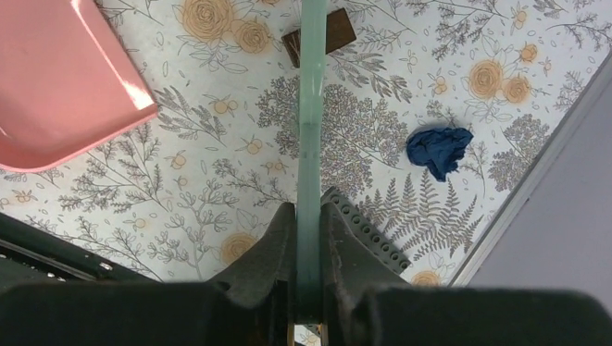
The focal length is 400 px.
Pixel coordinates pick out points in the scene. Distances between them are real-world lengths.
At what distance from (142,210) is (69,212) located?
0.195 ft

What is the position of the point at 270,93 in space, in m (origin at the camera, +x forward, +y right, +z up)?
(0.361, -0.032, 0.072)

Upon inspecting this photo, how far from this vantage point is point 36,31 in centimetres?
30.7

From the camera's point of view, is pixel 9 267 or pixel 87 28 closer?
pixel 87 28

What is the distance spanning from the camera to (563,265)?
1.425 ft

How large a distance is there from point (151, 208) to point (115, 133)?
0.248ft

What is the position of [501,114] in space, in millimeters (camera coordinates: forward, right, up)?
(420, 208, 63)

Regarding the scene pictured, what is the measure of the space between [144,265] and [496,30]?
413mm

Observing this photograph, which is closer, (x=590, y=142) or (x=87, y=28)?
(x=87, y=28)

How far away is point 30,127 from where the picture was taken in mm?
326

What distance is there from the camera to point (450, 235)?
1.471ft

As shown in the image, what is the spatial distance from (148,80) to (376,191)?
0.239 m

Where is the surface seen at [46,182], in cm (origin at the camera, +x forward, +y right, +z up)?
(34.1, -22.0, -0.8)

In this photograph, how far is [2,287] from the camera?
13.98 inches

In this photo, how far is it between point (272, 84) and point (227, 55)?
0.154 feet

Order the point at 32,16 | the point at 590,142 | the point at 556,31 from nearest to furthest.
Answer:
the point at 32,16 < the point at 556,31 < the point at 590,142

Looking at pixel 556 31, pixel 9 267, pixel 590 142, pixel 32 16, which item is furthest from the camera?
pixel 590 142

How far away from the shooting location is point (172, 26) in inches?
12.90

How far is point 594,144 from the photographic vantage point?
1.499 feet

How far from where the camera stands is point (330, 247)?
0.098m

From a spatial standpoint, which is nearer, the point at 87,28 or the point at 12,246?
the point at 87,28

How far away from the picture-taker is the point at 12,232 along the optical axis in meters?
0.349

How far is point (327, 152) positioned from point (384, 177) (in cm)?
6.8
